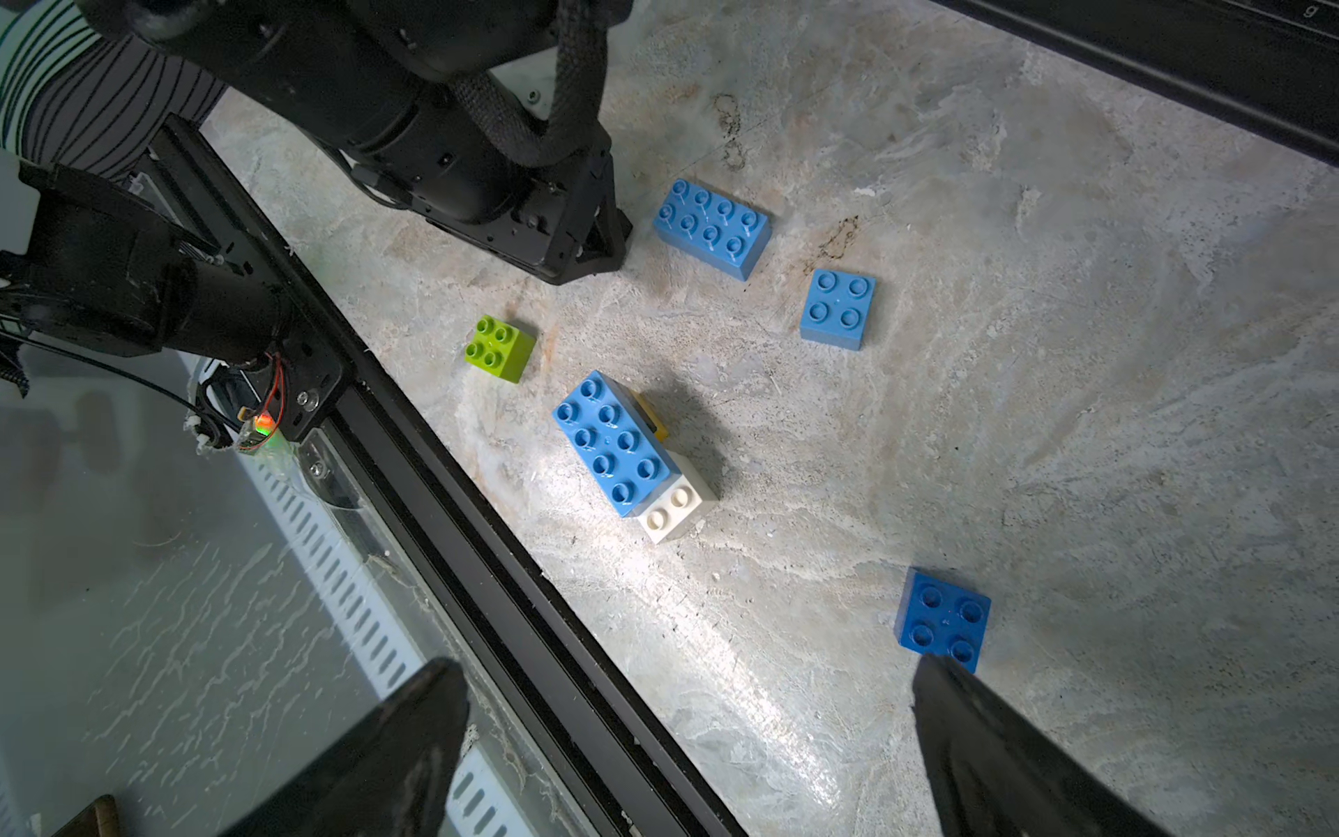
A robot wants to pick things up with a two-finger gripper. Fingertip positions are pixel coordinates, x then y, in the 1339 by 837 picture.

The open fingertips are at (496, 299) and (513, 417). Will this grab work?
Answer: No

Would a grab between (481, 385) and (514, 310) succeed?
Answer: No

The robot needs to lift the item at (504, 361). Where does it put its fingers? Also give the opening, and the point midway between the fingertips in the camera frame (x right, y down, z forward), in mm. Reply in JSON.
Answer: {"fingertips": [[471, 332], [542, 373]], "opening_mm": 63, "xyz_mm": [-114, -37, 306]}

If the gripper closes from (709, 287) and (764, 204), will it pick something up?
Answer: Yes

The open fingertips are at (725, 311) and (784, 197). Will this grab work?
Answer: Yes

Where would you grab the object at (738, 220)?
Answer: [[709, 283], [744, 198]]

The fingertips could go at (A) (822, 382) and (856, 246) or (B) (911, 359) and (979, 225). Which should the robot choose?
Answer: A

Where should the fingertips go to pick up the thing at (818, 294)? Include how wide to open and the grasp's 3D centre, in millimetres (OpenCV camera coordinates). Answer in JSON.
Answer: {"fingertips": [[787, 303], [888, 324]], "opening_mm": 53, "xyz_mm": [83, -50, 252]}

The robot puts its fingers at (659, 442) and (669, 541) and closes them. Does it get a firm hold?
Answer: No

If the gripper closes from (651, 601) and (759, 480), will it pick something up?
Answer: No

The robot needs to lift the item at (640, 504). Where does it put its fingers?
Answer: [[610, 508], [680, 423]]

